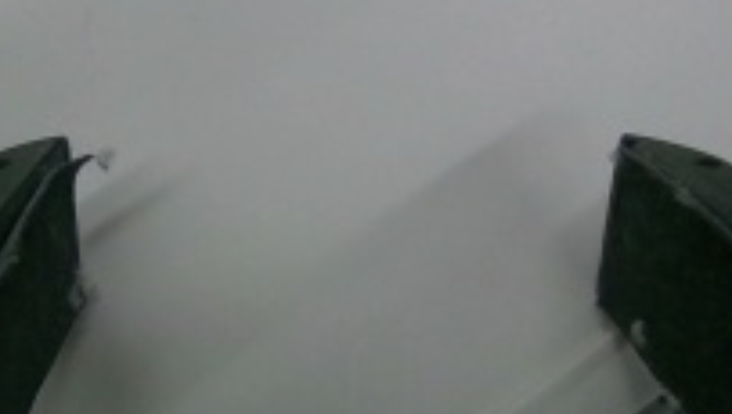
How far off is pixel column 506, row 264 from whoever took this picture?
1. 13.2 centimeters
2. 46.5 centimeters
3. 7.1 centimeters
4. 24.8 centimeters
Answer: 1. 13.2 centimeters
What's the camera depth reading for pixel column 539, row 286?
1. 8.7 centimeters
2. 13.1 centimeters
Answer: 2. 13.1 centimeters
Measured from the camera, is pixel column 492, row 91 farther than pixel column 146, row 250?
1. Yes
2. No
Answer: 1. Yes
